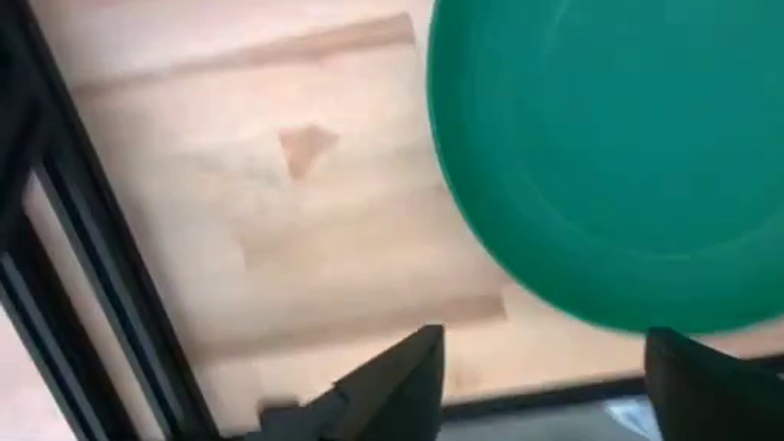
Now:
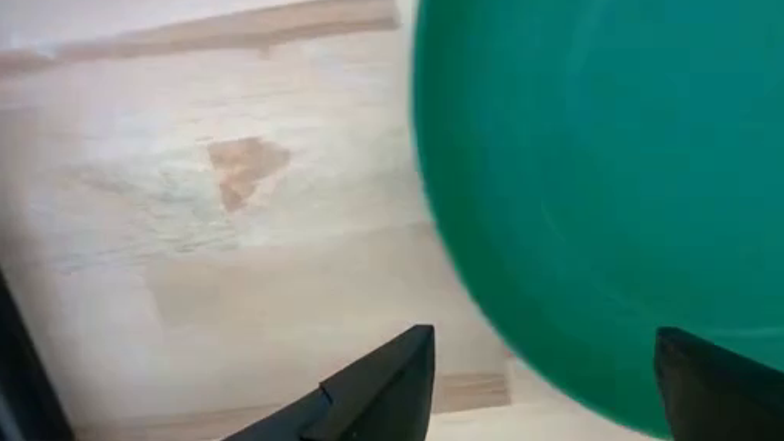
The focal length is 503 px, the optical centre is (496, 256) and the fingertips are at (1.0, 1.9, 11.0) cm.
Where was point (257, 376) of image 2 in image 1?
[317, 304]
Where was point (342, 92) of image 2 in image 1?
[374, 90]
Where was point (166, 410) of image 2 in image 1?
[252, 331]
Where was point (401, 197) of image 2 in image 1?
[421, 165]
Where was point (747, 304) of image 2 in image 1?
[688, 233]
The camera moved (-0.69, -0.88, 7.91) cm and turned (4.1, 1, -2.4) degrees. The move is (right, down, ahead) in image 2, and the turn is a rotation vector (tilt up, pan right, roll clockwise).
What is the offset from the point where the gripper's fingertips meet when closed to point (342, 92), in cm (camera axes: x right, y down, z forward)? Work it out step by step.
Match in image 1: (374, 90)
Lens distortion: small
Without the rotation = (374, 90) rotated by (-4.1, -1, 2.4) degrees = (374, 123)
Parallax in x = 374 - 342 = 32 px
Pixels from centre = 374 - 496 = -122 px
Depth = (focal length * move right - pixels from centre * move ahead) / parallax = (503 * (-0.69) - (-122) * 7.91) / 32 = (-347.07 - (-965.02)) / 32 = 617.95 / 32 = 19.3 cm
Right of the camera = (x - centre x) * depth / focal length = (342 - 496) * 19.3 / 503 = -5.9 cm
Down from the camera = (y - centre y) * depth / focal length = (92 - 256) * 19.3 / 503 = -6.3 cm
From the fingertips = (right, down, depth) - fingertips = (-5.9, -6.3, 19.3) - (1.0, 1.9, 11.0) = (-6.9, -8.2, 8.3) cm
Between the fingers? no
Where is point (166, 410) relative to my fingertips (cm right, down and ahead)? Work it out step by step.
Match in image 1: (252, 331)
Lens distortion: small
Without the rotation = (252, 331) rotated by (-4.1, -1, 2.4) degrees = (234, 358)
Parallax in x = 234 - 166 = 68 px
Pixels from centre = 234 - 496 = -262 px
Depth = (focal length * move right - pixels from centre * move ahead) / parallax = (503 * (-0.69) - (-262) * 7.91) / 68 = (-347.07 - (-2072.42)) / 68 = 1725.35 / 68 = 25.4 cm
Right of the camera ~ -17.0 cm
Down from the camera ~ 7.9 cm
From the fingertips = (right, down, depth) - fingertips = (-17.0, 7.9, 25.4) - (1.0, 1.9, 11.0) = (-18.0, 6.0, 14.4) cm
Between the fingers? no
